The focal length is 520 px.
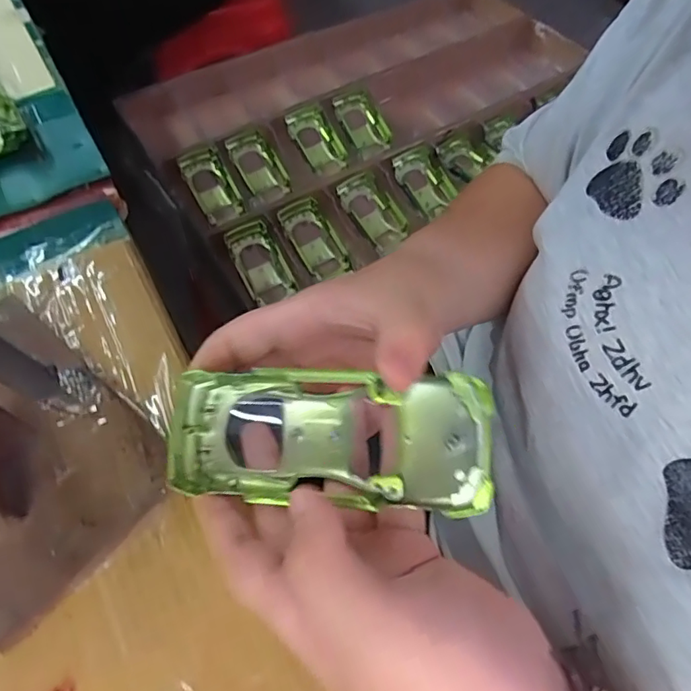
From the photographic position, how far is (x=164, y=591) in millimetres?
222

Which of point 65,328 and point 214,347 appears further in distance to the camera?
point 65,328

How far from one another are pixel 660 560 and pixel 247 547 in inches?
6.75

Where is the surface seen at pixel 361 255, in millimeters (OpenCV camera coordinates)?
(21, -117, 681)

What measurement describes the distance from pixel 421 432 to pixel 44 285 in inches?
9.36

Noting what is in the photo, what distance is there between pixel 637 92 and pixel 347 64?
2.361 ft

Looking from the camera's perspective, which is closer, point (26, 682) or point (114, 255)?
point (26, 682)

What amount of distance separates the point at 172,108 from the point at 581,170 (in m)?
0.68

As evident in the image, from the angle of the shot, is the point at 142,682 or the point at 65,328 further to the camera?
the point at 65,328

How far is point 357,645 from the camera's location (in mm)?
146

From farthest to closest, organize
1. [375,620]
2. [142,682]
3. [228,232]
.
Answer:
[228,232], [142,682], [375,620]

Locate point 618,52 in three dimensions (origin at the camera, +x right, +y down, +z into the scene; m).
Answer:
(0.145, -0.155, 0.276)

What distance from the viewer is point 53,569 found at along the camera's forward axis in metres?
0.22

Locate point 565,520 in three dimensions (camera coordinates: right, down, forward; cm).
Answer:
(10.9, 8.6, 25.7)

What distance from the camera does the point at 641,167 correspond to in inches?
9.83

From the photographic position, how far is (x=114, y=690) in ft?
0.68

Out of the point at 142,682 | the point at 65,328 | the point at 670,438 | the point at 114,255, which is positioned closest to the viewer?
the point at 142,682

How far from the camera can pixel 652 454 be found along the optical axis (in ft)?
0.78

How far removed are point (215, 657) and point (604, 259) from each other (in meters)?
0.26

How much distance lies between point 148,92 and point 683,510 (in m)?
0.80

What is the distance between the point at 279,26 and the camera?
1.08m

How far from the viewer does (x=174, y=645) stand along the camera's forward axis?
21.3cm

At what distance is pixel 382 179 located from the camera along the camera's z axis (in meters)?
0.66
